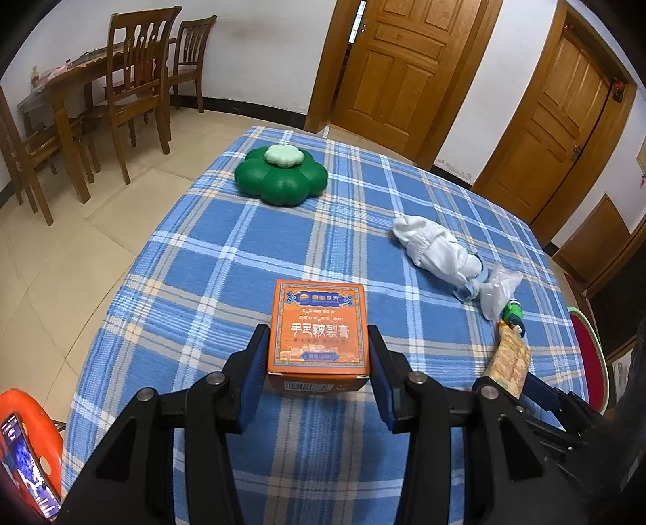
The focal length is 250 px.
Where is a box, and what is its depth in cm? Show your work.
Location: (319, 327)
Edges: (271, 335), (367, 339)
Size in the image = √((367 - 271)² + (339 - 335)²) = 96 px
Real size ≈ 4.2 cm
Distance = focal length · real size / size in the image = 250 · 4.2 / 96 = 10.9 cm
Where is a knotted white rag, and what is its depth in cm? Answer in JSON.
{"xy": [434, 248], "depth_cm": 19.9}
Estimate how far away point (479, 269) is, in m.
0.184
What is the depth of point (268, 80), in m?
1.445
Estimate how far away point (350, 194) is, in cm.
26.9
